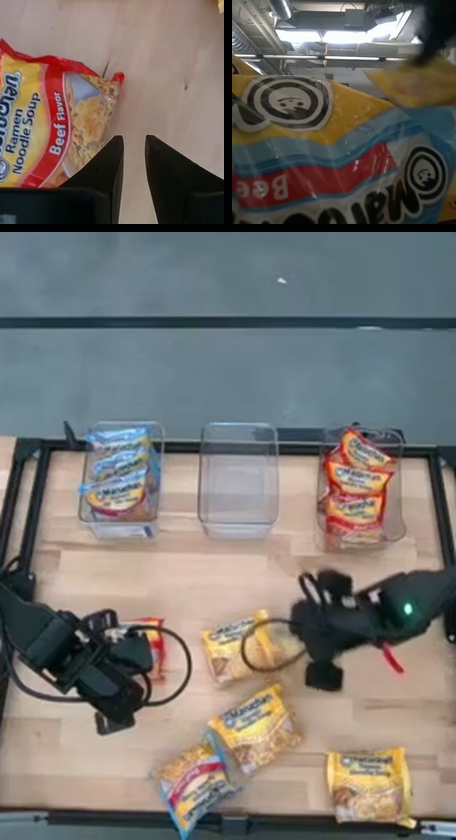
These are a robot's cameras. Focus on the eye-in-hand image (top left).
From the tips of the fingers, how far forward along the approach axis is the red beef packet at pixel [41, 128]? Answer in cm.
=> 6.8
Is the red beef packet at pixel [41, 128] on the gripper's line, within 5 cm? (yes/no)
=> No.
